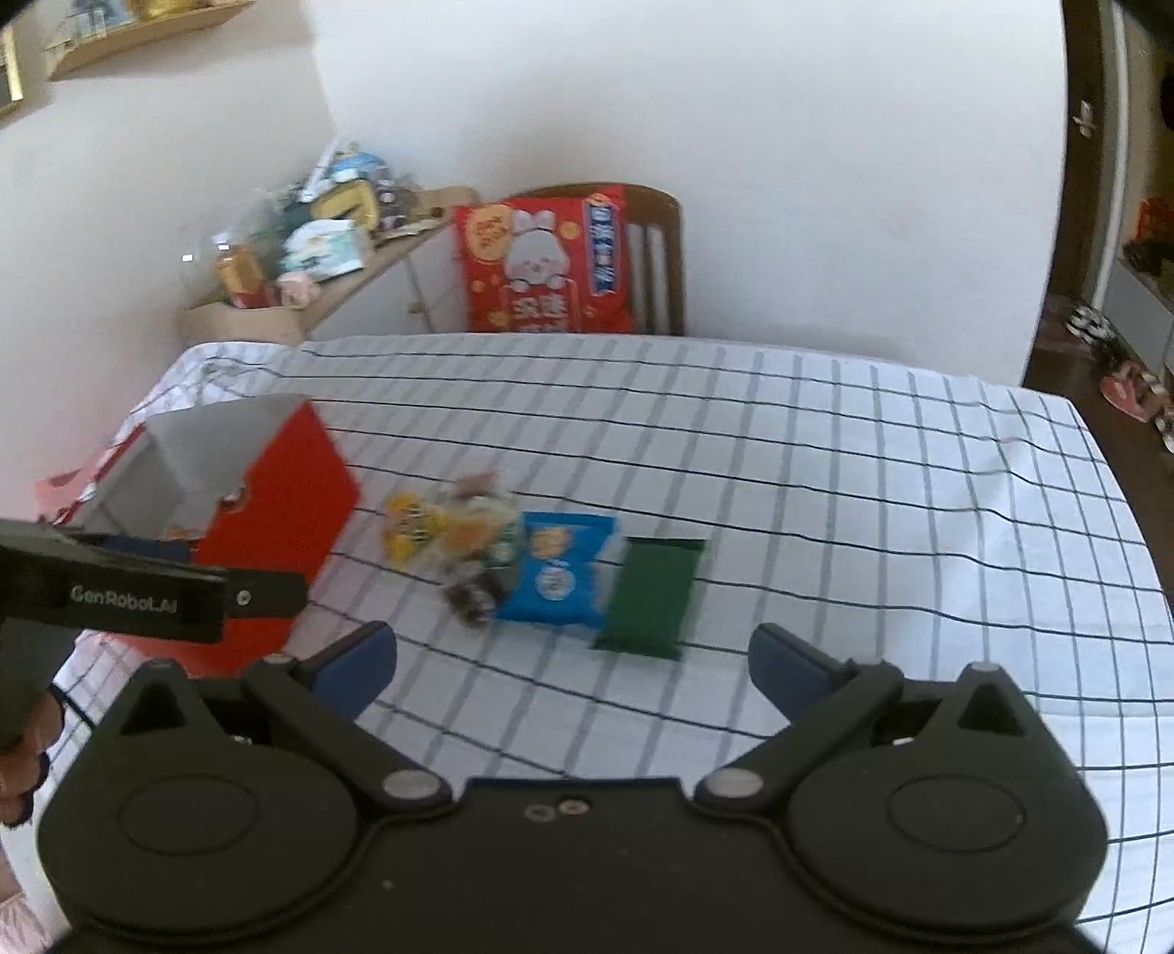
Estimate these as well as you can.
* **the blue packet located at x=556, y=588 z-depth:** 12.1 inches
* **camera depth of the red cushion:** 39.1 inches
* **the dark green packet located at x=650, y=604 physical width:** 1.8 inches
